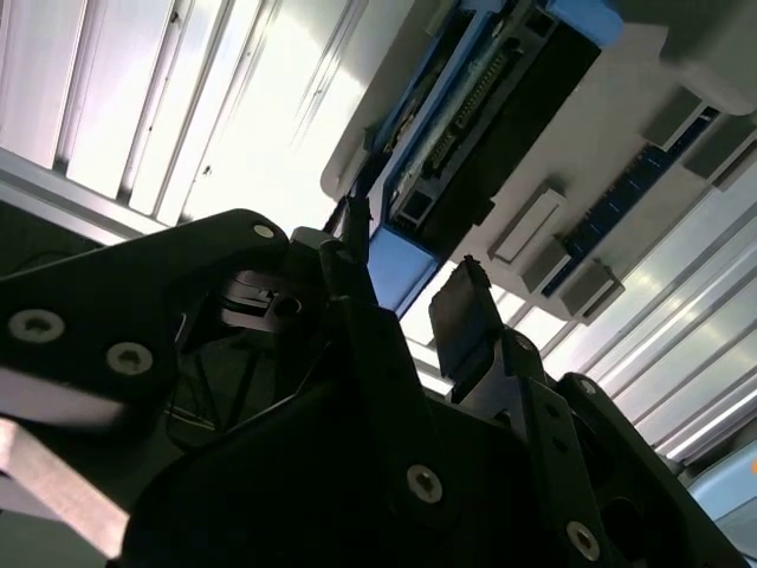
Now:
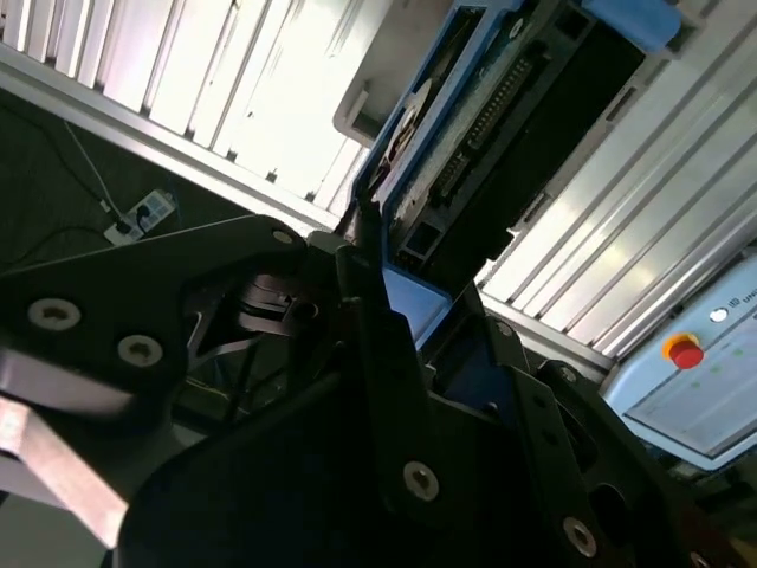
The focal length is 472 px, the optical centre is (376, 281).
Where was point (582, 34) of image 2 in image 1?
moved
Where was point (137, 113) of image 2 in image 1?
[51, 169]
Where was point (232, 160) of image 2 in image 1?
hidden
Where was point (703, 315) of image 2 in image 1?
out of view
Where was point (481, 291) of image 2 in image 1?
hidden
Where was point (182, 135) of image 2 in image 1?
[114, 199]
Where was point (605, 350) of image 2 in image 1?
[671, 452]
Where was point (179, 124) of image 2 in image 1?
[109, 185]
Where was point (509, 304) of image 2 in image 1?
hidden
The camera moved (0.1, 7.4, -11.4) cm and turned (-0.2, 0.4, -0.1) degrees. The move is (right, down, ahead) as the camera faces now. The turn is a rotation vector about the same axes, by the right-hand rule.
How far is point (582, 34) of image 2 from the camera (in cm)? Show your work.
Match in image 1: it moved, so can't triangulate
Depth ≈ 9.3 cm
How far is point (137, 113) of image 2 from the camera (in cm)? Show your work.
Match in image 1: (51, 169)
Lens distortion: small
With the camera's turn undone = (51, 169) rotated by (0.2, -0.4, 0.1) degrees = (46, 166)
Parallax in x = 46 - 137 = -91 px
Pixels from centre = 46 - 376 = -330 px
Depth = (focal length × move right - pixels from centre × move ahead) / parallax = (472 × 0.1 - (-330) × (-11.4)) / (-91) = (47.2 - 3762) / (-91) = -3714.8 / (-91) = 40.8 cm
